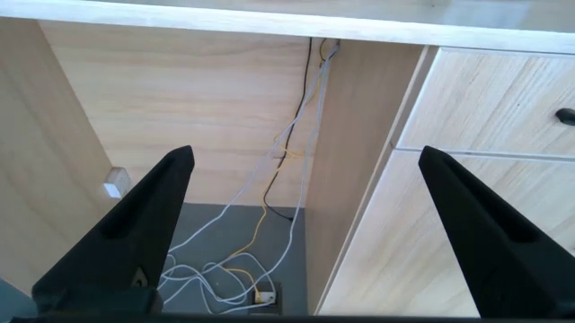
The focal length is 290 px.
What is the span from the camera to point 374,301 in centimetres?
71.3

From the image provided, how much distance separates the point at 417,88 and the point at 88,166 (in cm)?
99.6

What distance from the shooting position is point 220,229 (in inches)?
45.84

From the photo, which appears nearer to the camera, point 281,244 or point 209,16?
point 209,16

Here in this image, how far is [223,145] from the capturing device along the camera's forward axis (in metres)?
1.011

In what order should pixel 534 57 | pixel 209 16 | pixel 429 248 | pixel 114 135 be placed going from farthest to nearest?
pixel 114 135 → pixel 429 248 → pixel 534 57 → pixel 209 16

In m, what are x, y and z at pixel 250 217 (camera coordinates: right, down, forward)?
(-0.150, 0.185, 1.198)

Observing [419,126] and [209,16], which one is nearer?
[209,16]

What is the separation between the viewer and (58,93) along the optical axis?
2.698 feet

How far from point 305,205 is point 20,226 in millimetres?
843

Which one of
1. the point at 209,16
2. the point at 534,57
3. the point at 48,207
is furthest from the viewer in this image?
the point at 48,207

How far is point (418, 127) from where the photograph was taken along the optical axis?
32.6 centimetres

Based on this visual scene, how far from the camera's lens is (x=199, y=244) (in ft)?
3.689

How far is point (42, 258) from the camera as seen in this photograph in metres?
0.813

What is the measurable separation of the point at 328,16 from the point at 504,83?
0.590 ft

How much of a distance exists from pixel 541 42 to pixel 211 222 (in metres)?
1.099

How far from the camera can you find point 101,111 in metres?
0.927

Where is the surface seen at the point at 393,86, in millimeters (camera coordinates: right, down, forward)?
(121, -98, 356)

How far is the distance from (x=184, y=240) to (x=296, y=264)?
42.2 cm

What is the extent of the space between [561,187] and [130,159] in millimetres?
1124

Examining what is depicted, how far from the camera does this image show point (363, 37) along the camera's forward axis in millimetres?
251

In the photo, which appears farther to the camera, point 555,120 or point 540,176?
point 540,176

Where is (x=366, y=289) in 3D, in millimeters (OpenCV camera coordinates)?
(165, 254, 659)
